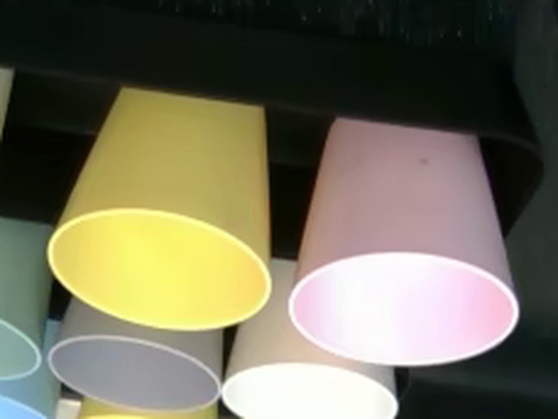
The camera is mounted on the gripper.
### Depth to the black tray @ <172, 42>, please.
27.6 centimetres

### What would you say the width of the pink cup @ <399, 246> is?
6.6 centimetres

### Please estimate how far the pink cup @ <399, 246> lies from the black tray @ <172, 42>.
10.6 centimetres

